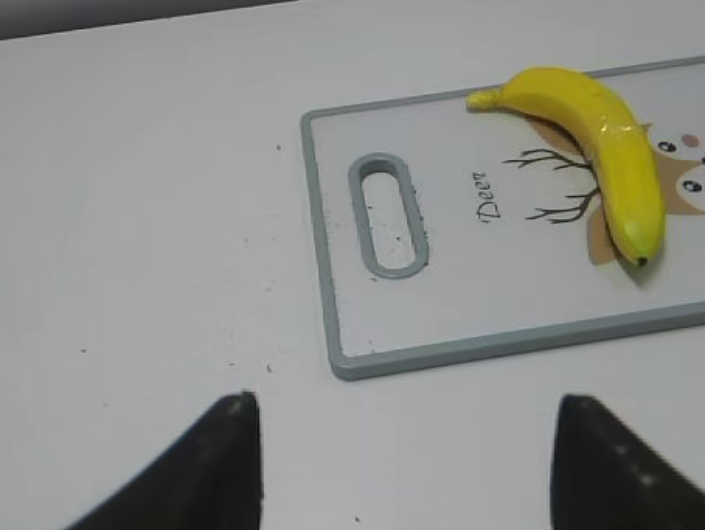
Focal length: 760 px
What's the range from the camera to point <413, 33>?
63.2 cm
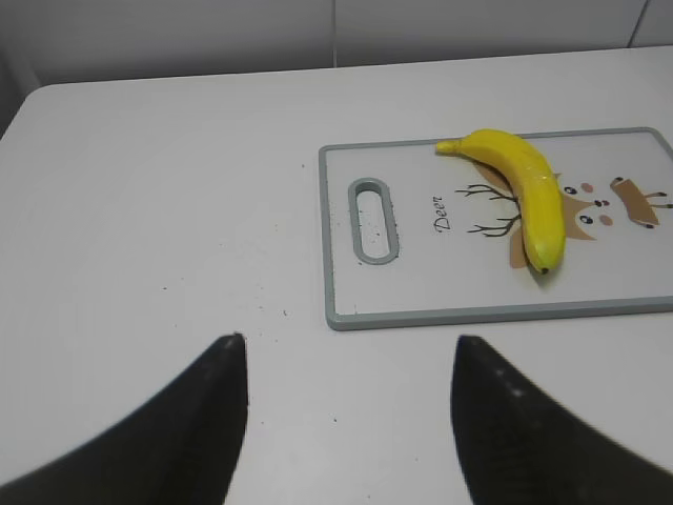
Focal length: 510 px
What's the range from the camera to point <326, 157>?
56.1 cm
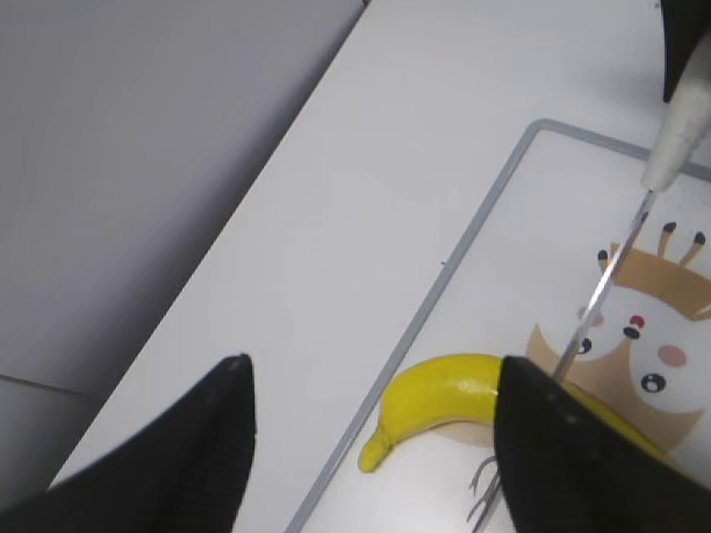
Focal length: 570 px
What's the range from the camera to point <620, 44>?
37.0 cm
